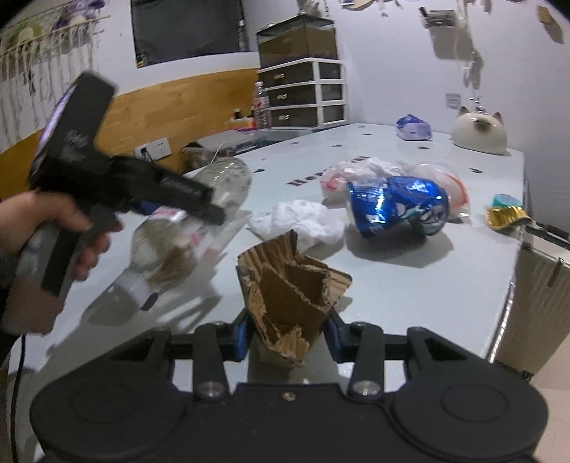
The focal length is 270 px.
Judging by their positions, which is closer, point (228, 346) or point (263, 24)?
point (228, 346)

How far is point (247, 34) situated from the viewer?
1.162m

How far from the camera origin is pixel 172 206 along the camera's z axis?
0.177 m

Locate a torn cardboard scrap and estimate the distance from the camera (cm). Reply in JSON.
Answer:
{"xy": [288, 295], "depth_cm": 12.3}

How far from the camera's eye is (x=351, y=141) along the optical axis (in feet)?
2.317

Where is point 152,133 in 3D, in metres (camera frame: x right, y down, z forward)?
(-0.638, -0.526, 1.013)

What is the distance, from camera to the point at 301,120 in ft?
3.210

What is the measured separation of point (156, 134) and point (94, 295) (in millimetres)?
1052

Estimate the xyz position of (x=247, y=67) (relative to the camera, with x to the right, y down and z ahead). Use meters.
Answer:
(-0.238, -0.991, 1.195)

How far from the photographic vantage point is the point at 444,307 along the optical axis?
0.176 m

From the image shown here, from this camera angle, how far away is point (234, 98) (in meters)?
1.219

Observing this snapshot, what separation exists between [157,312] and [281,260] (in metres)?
0.139

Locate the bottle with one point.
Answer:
[198, 224]

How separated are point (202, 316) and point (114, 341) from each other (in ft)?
0.290

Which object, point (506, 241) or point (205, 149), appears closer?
point (506, 241)

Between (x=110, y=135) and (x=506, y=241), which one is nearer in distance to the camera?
(x=506, y=241)

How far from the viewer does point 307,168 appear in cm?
51.5

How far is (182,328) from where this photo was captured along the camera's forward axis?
194mm

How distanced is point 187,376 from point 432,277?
8.24 inches
